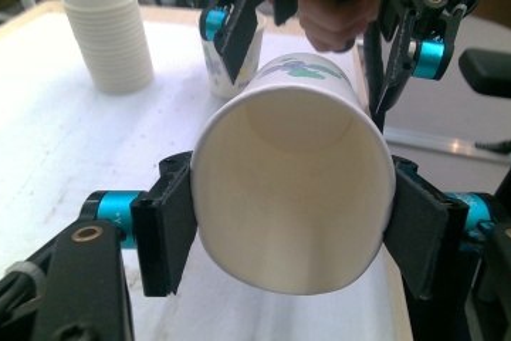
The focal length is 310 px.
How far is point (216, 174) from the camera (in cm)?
10.6
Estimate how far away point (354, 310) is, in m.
0.20
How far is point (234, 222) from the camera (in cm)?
11.1
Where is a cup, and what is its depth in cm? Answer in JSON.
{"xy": [293, 171], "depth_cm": 15.2}
